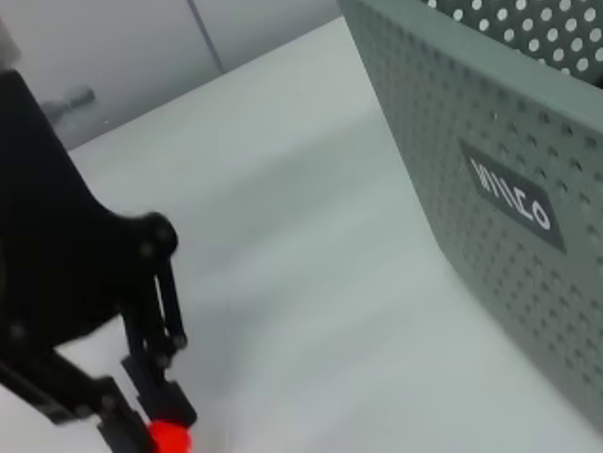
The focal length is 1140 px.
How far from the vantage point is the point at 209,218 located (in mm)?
608

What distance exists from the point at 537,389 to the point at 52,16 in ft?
1.45

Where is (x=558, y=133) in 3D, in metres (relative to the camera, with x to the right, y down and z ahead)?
(0.062, -0.022, 0.272)

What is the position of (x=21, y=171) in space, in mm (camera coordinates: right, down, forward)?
(-90, -18, 375)

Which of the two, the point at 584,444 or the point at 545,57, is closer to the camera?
the point at 584,444

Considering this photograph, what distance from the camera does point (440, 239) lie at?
46.8 cm

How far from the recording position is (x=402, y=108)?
40.9cm

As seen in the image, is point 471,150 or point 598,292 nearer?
point 598,292

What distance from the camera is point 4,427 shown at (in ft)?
1.71

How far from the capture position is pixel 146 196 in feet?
2.15

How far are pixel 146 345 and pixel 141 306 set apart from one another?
16mm

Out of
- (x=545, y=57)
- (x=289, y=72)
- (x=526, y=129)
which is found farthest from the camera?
(x=289, y=72)

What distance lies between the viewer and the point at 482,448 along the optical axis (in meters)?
0.40

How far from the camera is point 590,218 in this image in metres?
0.28

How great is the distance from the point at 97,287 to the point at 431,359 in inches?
5.25

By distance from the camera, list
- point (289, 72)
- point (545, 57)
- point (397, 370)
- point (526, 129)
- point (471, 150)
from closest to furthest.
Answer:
1. point (526, 129)
2. point (471, 150)
3. point (397, 370)
4. point (545, 57)
5. point (289, 72)

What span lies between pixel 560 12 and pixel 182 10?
317 millimetres

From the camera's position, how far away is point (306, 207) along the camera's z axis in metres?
0.58

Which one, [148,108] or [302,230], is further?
[148,108]

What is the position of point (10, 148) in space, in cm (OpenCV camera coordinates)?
(-9.3, -2.5, 37.2)

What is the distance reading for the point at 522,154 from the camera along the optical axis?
0.30m

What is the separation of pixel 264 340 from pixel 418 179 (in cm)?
10.5

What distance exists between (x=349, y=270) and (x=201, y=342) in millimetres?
73
